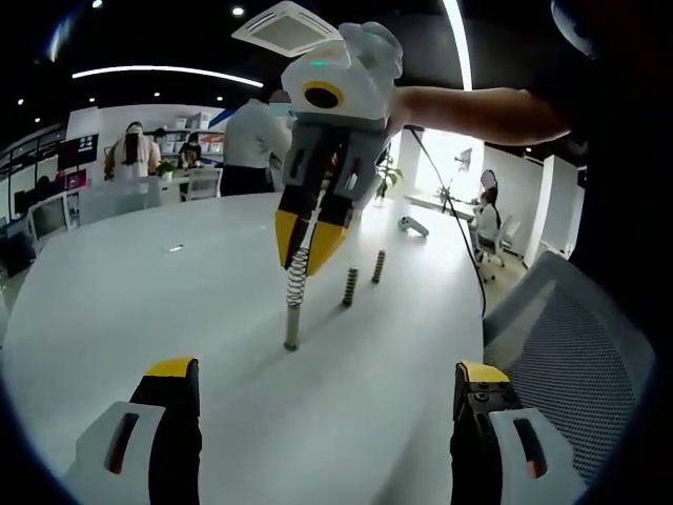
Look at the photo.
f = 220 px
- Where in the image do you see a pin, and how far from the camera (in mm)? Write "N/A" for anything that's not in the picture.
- (291, 329), 208 mm
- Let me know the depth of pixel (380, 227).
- Approx. 789 mm
